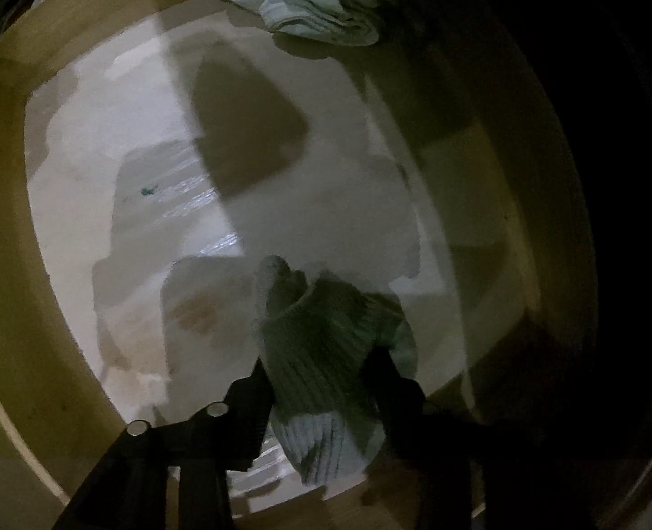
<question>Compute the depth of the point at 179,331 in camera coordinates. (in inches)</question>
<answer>6.7 in.</answer>
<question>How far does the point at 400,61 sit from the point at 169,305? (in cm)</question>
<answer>28.1 cm.</answer>
